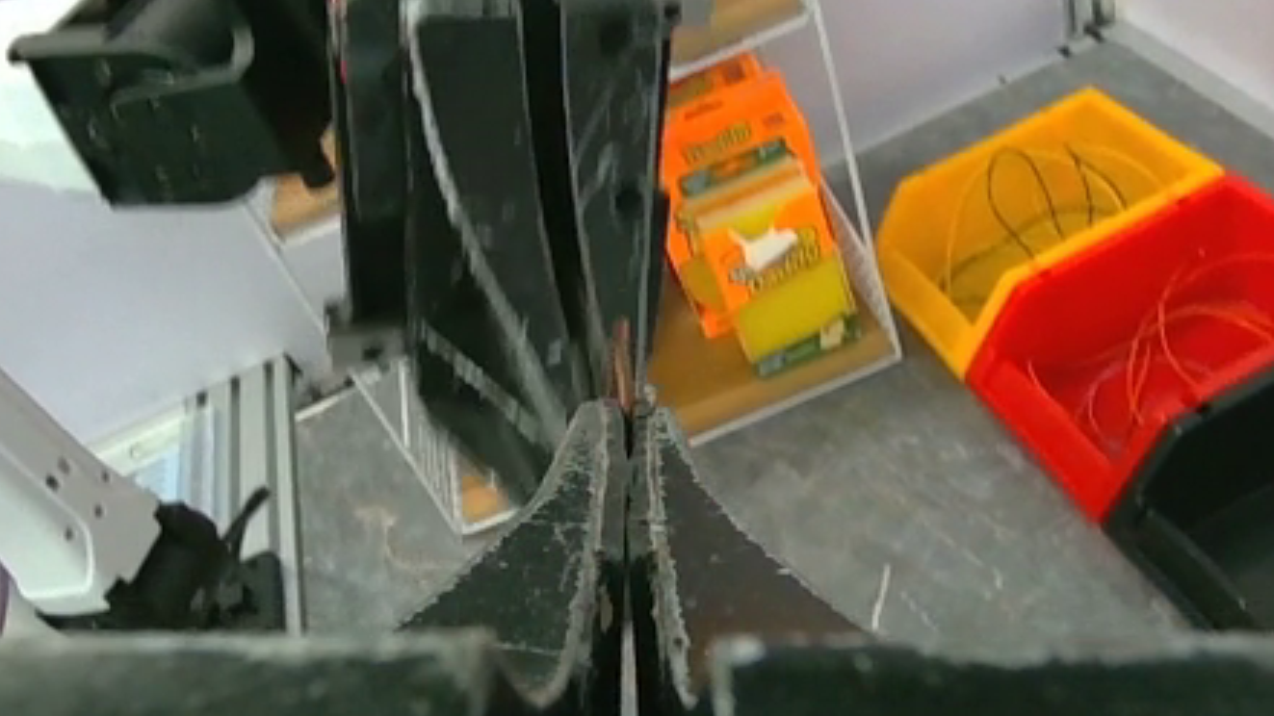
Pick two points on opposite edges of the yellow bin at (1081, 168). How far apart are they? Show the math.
Real size ~ 18.4 cm
Edge pixels: (896, 306), (1137, 118)
Size in pixels = sqrt((1137 - 896)**2 + (306 - 118)**2) = 306 px
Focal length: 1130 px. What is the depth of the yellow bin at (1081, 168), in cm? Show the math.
Depth = focal length * real size / size in pixels = 1130 * 18.4 / 306 = 67.9 cm
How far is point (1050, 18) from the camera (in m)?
0.932
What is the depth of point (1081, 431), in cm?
57.1
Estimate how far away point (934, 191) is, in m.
0.721
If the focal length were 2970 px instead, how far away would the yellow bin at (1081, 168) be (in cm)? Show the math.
Depth = focal length * real size / size in pixels = 2970 * 18.4 / 306 = 178.6 cm
